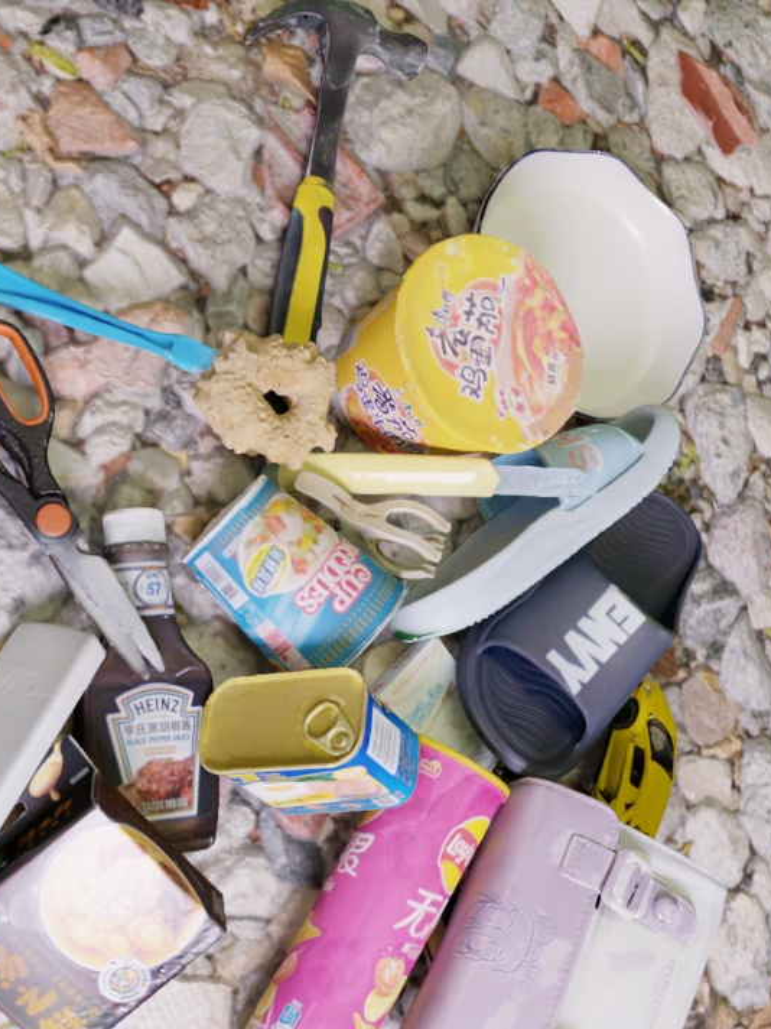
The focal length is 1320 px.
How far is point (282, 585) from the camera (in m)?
0.736
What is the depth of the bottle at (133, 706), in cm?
75.3
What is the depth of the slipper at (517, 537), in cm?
87.3
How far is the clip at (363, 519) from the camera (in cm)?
81.6
